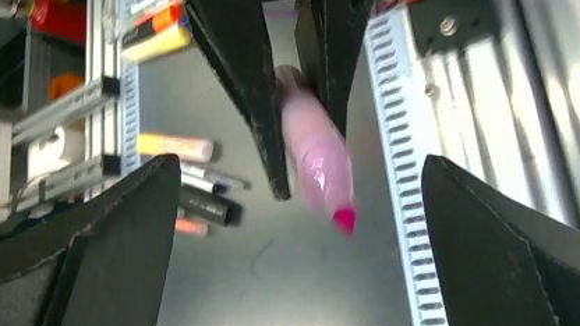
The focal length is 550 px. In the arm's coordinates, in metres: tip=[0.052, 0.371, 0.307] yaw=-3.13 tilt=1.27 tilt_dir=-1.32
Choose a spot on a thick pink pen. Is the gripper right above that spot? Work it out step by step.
Thick pink pen: pixel (315, 144)
Going straight down, the gripper lands at: (304, 165)
Offset right in the image ≈ 0.000 m
Offset up in the image ≈ 0.007 m
Image right, in the arm's axes = (cos(yaw), sin(yaw)) = (cos(-3.13), sin(-3.13)) = (-1.000, -0.012)
Image up, in the arm's axes = (-sin(yaw), cos(yaw)) = (0.012, -1.000)
Move = offset right * image right + offset up * image up = 0.000 * (-1.000, -0.012) + 0.007 * (0.012, -1.000) = (0.000, -0.007) m
Target = tip + move = (0.052, 0.371) + (0.000, -0.007) = (0.052, 0.364) m
Distance to move = sqrt(0.000^2 + (-0.007)^2) = 0.007 m
Lined up (within 0.02 m)? 0.007 < 0.02, so yes
